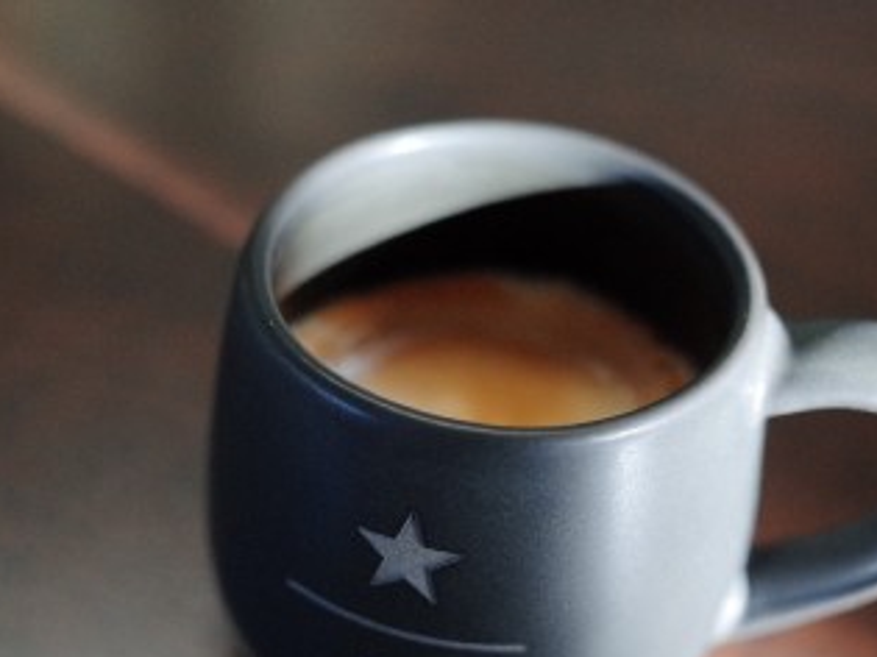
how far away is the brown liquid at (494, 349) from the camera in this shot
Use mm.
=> ~382 mm
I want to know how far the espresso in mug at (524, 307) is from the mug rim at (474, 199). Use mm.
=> ~25 mm
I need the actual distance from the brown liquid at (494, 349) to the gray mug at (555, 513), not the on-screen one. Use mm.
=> ~80 mm
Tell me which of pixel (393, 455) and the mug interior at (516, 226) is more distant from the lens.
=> the mug interior at (516, 226)
